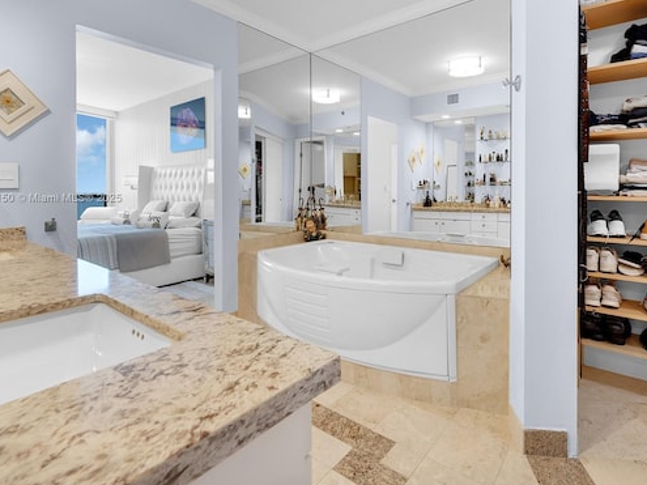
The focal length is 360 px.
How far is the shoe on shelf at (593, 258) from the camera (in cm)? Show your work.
Edge pixels: (592, 245), (592, 271)
Real span: about 14.2 cm
Apparent span = 271 - 245 = 26 px
Depth = focal length * real span / apparent span = 360 * 14.2 / 26 = 196.6 cm
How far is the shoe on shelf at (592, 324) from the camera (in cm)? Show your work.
Edge pixels: (592, 311), (592, 340)
Real span: about 16.5 cm
Apparent span = 340 - 311 = 29 px
Depth = focal length * real span / apparent span = 360 * 16.5 / 29 = 204.8 cm
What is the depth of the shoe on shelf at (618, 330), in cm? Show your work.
Edge pixels: (616, 316), (616, 344)
Real span: about 15.7 cm
Apparent span = 344 - 316 = 28 px
Depth = focal length * real span / apparent span = 360 * 15.7 / 28 = 201.9 cm
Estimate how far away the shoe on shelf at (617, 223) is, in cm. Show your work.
Edge pixels: (614, 209), (618, 237)
Real span: about 15.6 cm
Apparent span = sqrt((618 - 614)^2 + (237 - 209)^2) = 28 px
Depth = focal length * real span / apparent span = 360 * 15.6 / 28 = 200.6 cm
